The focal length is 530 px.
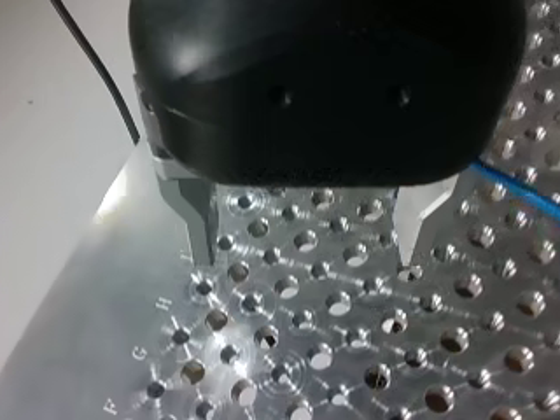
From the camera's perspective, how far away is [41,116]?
1.238m

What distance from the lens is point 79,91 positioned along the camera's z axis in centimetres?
126.0

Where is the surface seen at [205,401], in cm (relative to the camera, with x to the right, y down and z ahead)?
(-2.5, 6.6, 18.0)

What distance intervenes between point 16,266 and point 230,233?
0.976 meters

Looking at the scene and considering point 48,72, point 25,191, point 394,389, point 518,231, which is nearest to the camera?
point 394,389

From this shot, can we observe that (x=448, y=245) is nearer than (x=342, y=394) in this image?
No

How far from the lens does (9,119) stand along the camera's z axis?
125.1cm

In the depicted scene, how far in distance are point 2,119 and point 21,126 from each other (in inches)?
2.51

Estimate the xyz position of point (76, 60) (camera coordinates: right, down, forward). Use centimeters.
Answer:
(-50.2, -36.8, 131.7)

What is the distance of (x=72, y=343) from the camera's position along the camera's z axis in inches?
7.82

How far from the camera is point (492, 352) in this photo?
175 millimetres

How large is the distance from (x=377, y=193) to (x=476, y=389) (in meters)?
0.079

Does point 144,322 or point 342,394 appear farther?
point 144,322

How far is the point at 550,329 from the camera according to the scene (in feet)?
0.577

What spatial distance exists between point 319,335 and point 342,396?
0.022m

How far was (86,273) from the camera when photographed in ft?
0.699

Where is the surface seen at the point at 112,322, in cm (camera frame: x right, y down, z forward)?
(-6.4, 4.3, 20.1)

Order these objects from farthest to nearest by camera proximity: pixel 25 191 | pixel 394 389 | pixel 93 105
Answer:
pixel 93 105, pixel 25 191, pixel 394 389

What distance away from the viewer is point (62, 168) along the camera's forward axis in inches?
45.10

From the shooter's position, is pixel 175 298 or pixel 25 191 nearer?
pixel 175 298

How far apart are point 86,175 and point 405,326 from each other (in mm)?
1050

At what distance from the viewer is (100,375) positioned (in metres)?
0.191

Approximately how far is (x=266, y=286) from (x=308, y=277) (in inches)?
0.63
